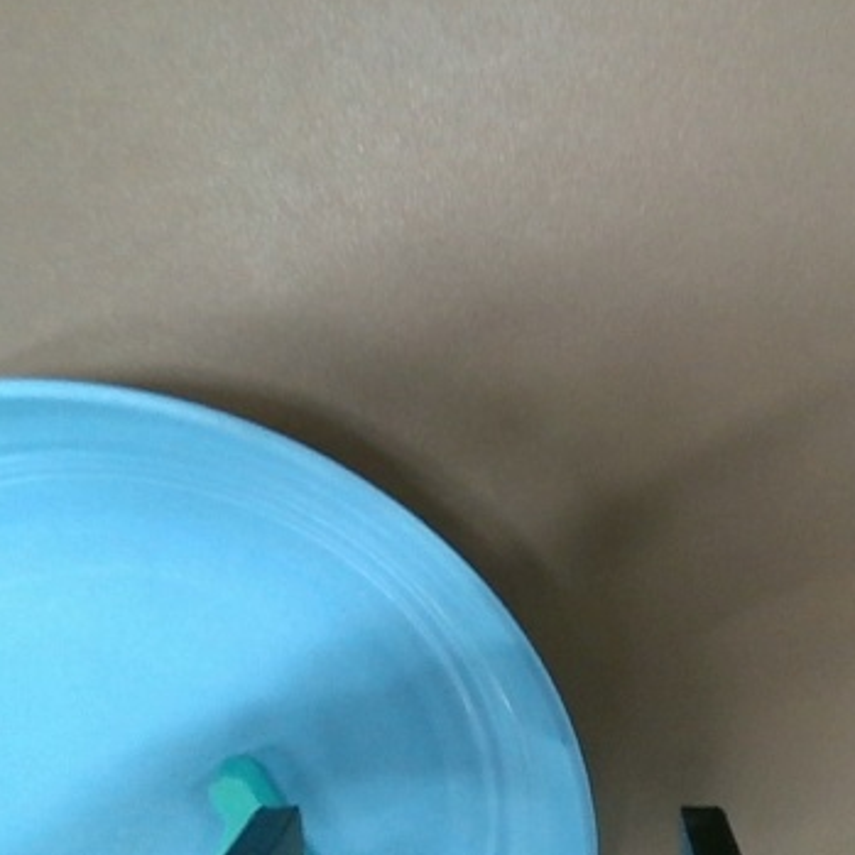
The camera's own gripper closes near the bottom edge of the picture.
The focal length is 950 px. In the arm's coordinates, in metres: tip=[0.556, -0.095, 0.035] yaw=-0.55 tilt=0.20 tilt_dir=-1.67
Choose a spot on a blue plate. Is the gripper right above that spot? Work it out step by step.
Blue plate: at (47, 601)
Going straight down, the gripper lands at: (484, 751)
Error right in the image: about -0.084 m
Error up in the image: about 0.036 m
Image right, in the arm's axes = (cos(yaw), sin(yaw)) = (cos(-0.55), sin(-0.55)) = (0.853, -0.523)
Image up, in the arm's axes = (-sin(yaw), cos(yaw)) = (0.523, 0.853)
Move = error right * image right + error up * image up = -0.084 * (0.853, -0.523) + 0.036 * (0.523, 0.853) = (-0.053, 0.075) m
Target = tip + move = (0.556, -0.095) + (-0.053, 0.075) = (0.503, -0.020) m
Length of the move = sqrt((-0.053)^2 + 0.075^2) = 0.092 m
Lined up (within 0.02 m)? 0.092 >= 0.02, so no
